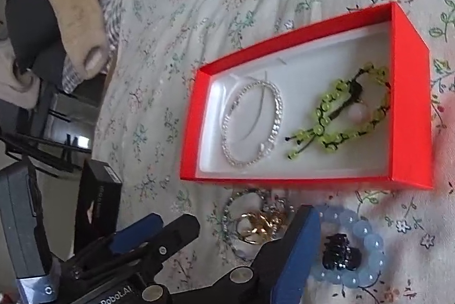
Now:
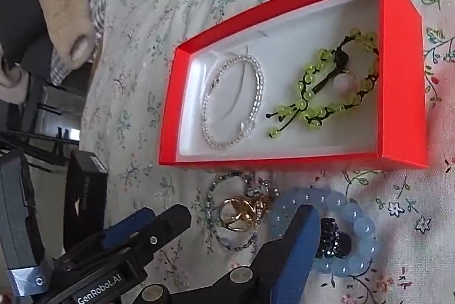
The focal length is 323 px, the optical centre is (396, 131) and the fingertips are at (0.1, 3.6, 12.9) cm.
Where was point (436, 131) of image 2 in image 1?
[441, 155]
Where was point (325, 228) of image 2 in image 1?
[338, 242]
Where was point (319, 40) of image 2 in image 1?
[335, 70]
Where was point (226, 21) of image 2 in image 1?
[246, 48]
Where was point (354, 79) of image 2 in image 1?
[367, 109]
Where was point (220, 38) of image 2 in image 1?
[240, 63]
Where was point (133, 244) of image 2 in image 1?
[144, 254]
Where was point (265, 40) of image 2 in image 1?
[283, 68]
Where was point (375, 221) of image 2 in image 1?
[384, 237]
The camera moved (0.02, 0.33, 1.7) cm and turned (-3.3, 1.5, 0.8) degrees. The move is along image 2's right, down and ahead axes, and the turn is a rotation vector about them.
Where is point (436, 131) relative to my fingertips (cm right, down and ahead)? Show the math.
Match in image 1: (441, 155)
Lens distortion: small
Without the rotation = (441, 155) rotated by (3.3, -1.5, -0.8) degrees = (433, 136)
Disparity in y = 136 - 131 = 5 px, too small to triangulate
Estimated depth ≈ 17.4 cm
Right of the camera = (x - centre x) · depth / focal length = (436 - 396) · 17.4 / 323 = 2.2 cm
Down from the camera = (y - centre y) · depth / focal length = (131 - 131) · 17.4 / 323 = 0.0 cm
From the fingertips = (right, down, depth) - fingertips = (2.2, 0.0, 17.4) - (0.1, 3.6, 12.9) = (2.1, -3.6, 4.5) cm
Between the fingers? no
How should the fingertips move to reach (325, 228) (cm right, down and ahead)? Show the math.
Match in image 1: (338, 242)
Lens distortion: small
Without the rotation = (338, 242) rotated by (3.3, -1.5, -0.8) degrees = (332, 223)
Disparity in x = 332 - 325 = 7 px, too small to triangulate
Estimated depth ≈ 17.5 cm
Right of the camera ≈ -4.0 cm
Down from the camera ≈ 5.5 cm
From the fingertips = (right, down, depth) - fingertips = (-4.0, 5.5, 17.5) - (0.1, 3.6, 12.9) = (-4.1, 1.9, 4.6) cm
Between the fingers? no
